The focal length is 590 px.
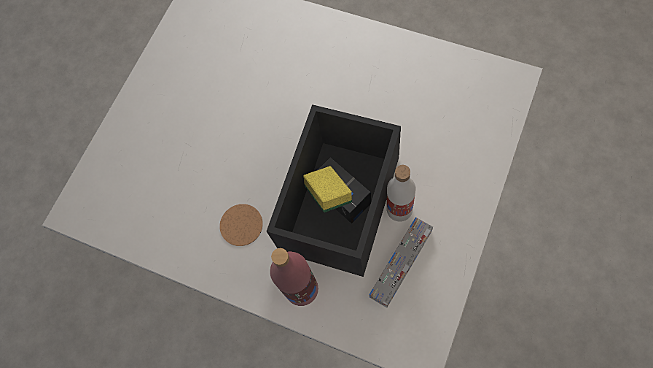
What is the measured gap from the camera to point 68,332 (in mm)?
2295

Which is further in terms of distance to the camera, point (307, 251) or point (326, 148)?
point (326, 148)

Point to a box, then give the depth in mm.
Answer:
[401, 262], 1289 mm

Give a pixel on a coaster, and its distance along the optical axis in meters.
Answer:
[240, 225], 1.388 meters

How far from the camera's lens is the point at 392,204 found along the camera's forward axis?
1.27m

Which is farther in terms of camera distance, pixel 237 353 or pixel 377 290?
pixel 237 353

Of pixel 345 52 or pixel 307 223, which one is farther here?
pixel 345 52

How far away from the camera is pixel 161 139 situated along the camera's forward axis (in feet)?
4.90

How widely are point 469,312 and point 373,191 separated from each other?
39.77 inches

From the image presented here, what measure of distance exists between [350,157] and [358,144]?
0.164 ft

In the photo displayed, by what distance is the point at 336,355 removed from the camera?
217.5 centimetres

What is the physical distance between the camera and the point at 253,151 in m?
1.46

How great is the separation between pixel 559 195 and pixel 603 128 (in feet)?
1.15

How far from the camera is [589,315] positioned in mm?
2147

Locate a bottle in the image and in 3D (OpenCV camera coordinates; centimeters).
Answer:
[401, 194], at (15.3, 2.2, 121.4)

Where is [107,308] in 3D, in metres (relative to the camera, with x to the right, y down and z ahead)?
(-0.856, 0.486, 2.315)

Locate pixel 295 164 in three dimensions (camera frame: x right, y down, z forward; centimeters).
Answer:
(-6.5, -4.1, 124.9)

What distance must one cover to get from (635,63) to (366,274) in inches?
71.56

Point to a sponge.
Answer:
(327, 189)

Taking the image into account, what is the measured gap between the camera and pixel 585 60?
8.248 feet

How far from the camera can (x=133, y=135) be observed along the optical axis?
59.20 inches
